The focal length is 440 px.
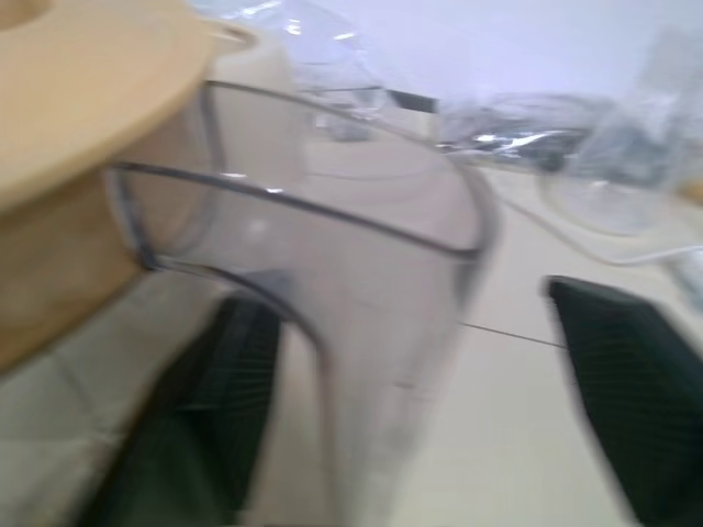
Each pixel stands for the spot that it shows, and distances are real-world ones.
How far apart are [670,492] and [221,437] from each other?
0.067 metres

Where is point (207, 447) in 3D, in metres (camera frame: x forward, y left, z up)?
(0.062, 0.020, -0.027)

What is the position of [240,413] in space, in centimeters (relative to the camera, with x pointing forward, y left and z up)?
(6.7, 1.7, -2.3)

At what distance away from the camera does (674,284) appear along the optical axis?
1.058 ft

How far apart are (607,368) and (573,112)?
39.8cm

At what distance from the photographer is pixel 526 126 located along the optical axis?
1.531 ft

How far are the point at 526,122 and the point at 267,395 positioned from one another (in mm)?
484

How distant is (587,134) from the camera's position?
1.340 ft

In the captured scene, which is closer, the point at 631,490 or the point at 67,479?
the point at 631,490

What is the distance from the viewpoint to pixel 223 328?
0.072m

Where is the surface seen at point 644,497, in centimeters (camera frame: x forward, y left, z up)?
(6.7, -4.7, -3.7)

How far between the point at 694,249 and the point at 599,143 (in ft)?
0.418

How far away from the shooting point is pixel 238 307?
0.078 m

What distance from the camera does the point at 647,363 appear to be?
0.066 meters

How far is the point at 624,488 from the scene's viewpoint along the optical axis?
0.071 meters

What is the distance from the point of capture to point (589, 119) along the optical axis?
1.308 feet

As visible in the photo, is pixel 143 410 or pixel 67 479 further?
pixel 67 479

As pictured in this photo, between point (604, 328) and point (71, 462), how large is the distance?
7.09 inches

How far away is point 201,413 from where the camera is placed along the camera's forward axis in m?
0.059
